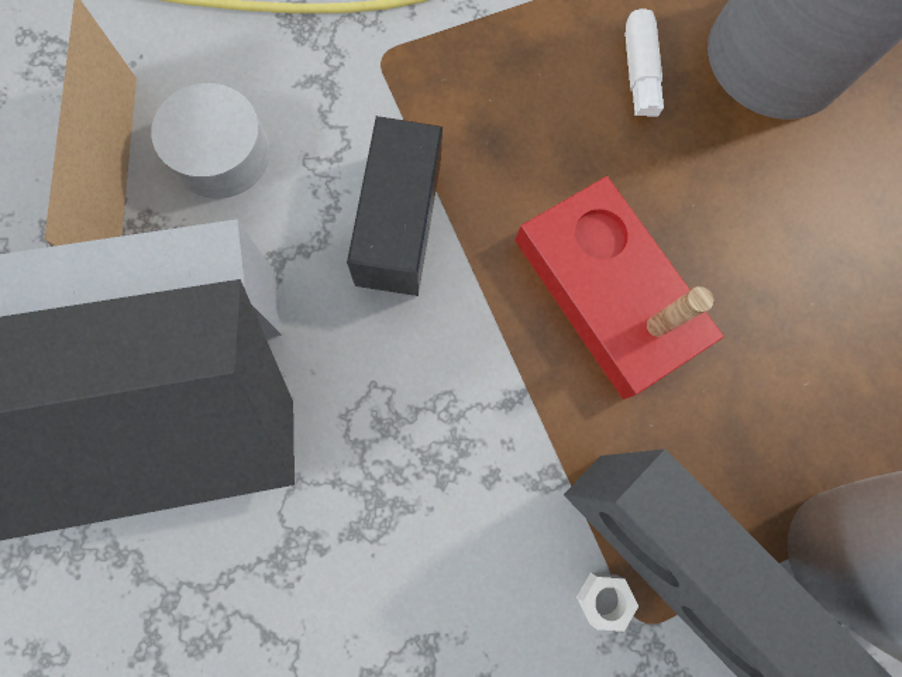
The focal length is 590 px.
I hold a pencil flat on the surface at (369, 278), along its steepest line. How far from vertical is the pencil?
~0°
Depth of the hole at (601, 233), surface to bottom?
~5 millimetres
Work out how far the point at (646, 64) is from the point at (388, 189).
~145 millimetres
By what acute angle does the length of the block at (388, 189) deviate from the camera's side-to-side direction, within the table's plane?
~82°
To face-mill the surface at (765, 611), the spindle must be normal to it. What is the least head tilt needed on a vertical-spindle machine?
~0°
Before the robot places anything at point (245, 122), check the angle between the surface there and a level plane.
~0°
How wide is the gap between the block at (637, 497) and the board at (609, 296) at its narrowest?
~27 millimetres
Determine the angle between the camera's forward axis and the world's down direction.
~13°
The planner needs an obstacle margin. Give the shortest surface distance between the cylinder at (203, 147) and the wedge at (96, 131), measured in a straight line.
~19 millimetres
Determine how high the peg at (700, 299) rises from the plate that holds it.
~40 millimetres
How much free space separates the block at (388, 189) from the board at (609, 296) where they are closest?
~40 millimetres
